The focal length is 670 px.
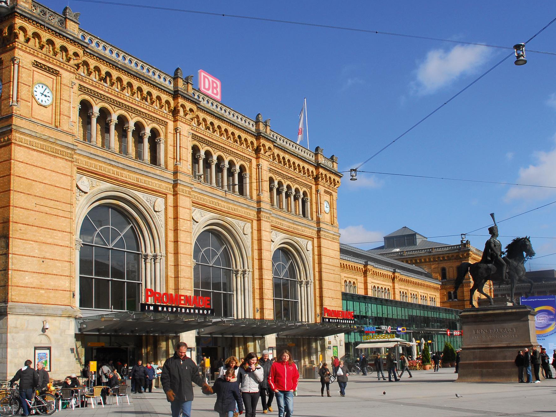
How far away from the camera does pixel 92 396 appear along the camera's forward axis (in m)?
22.9

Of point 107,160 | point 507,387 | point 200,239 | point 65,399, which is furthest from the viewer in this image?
point 200,239

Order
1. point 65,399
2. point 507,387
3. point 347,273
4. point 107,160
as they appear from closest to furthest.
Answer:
point 65,399 → point 507,387 → point 107,160 → point 347,273

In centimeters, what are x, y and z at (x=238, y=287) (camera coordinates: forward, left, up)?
(4200, 244, -495)

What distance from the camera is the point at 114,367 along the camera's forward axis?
31720 millimetres

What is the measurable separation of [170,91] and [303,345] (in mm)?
21027

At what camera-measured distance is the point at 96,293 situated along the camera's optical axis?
105 feet

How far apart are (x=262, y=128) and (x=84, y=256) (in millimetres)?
18122

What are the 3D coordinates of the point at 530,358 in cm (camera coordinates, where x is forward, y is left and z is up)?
(2928, -1115, -664)

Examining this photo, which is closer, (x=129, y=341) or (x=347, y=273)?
(x=129, y=341)

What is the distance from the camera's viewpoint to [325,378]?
2715 cm

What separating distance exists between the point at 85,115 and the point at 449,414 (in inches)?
926

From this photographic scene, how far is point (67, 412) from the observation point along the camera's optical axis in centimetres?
2110

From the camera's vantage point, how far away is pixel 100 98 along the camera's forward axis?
33653mm

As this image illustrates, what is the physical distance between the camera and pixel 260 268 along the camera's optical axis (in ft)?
142

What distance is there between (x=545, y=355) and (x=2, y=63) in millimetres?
28777

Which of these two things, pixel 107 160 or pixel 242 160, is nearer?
pixel 107 160

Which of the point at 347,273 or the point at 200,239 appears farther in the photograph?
the point at 347,273

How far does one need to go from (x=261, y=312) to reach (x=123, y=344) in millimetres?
11228

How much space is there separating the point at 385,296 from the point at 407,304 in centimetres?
394

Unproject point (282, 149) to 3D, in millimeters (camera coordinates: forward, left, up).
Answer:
(48023, -349, 4257)

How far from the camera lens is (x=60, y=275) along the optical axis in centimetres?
2908

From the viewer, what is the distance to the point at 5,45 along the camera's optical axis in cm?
2927
